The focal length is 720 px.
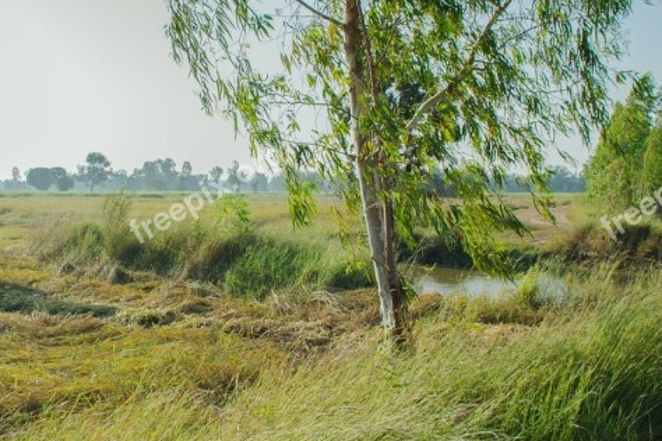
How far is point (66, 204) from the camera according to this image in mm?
55929

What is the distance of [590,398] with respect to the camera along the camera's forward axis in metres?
5.30

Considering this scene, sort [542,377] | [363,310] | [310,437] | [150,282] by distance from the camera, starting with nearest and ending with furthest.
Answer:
[310,437], [542,377], [363,310], [150,282]

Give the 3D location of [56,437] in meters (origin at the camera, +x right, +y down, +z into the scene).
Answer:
(-1.64, 1.30, 4.14)

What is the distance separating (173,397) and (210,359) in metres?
2.61

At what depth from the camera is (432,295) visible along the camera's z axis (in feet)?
41.6

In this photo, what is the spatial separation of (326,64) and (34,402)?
13.3 ft

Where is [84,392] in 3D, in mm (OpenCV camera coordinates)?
(-2172, 1525, 6133)

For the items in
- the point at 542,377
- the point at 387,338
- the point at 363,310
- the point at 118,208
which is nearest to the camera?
the point at 542,377

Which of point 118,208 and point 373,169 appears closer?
point 373,169

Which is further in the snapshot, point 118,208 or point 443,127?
point 118,208

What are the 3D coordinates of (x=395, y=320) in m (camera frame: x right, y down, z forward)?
(0.58, 0.91, 6.64)

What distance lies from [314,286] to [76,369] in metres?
6.74

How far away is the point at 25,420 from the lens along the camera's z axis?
5.56 meters

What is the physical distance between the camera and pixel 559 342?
5.79 metres

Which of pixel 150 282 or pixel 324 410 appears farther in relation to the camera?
pixel 150 282

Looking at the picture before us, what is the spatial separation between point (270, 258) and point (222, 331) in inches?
228

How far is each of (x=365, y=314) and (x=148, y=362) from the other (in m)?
4.75

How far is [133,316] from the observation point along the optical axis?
1091cm

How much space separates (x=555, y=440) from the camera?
15.4 ft

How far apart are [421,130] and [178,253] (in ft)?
35.8

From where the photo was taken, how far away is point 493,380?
16.4ft

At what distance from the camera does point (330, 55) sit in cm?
683
